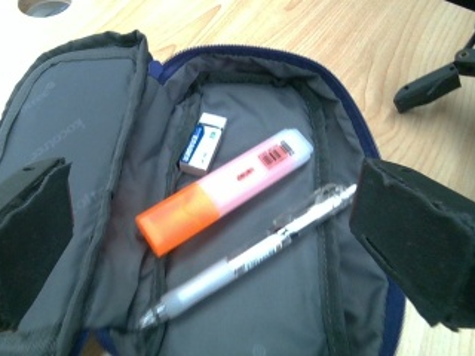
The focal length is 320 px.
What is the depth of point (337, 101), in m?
0.21
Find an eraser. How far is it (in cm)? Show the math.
Position in the image: (204, 143)
Edges: (191, 139), (215, 150)
Apparent size = √((215 - 191)² + (150 - 139)²) = 26 px
Real size ≈ 1.7 cm
Depth = focal length · real size / apparent size = 320 · 1.7 / 26 = 20.9 cm
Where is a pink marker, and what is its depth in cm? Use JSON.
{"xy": [226, 189], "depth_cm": 18.1}
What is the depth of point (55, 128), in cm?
19.7
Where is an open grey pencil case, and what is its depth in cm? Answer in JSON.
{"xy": [63, 119], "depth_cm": 19.9}
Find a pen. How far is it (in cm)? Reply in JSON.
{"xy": [247, 255], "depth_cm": 16.9}
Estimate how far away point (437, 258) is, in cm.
6.8
